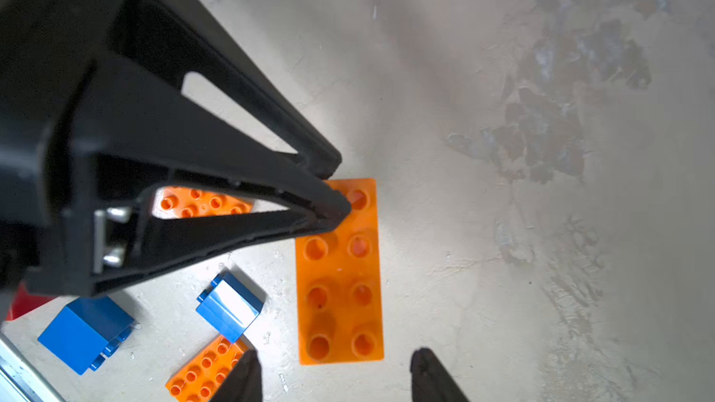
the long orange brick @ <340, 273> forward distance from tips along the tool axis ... 42 millimetres
